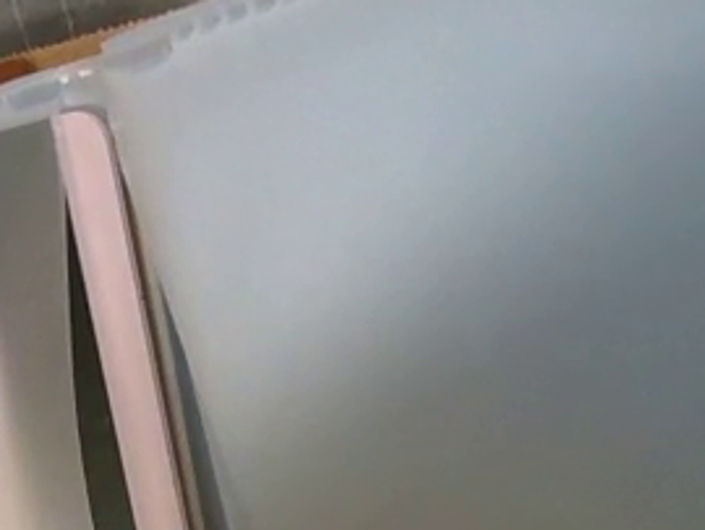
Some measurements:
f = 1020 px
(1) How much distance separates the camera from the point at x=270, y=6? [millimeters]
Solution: Approx. 76 millimeters.
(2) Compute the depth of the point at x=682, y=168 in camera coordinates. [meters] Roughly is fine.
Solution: Approx. 0.07 meters.
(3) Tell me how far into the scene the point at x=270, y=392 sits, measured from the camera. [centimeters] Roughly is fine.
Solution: Approx. 9 centimeters.
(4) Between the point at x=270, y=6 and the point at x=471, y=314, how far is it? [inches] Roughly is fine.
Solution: Approx. 1 inch.
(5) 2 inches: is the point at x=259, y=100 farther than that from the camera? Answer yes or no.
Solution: Yes.
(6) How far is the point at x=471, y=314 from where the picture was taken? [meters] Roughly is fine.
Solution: Approx. 0.07 meters.
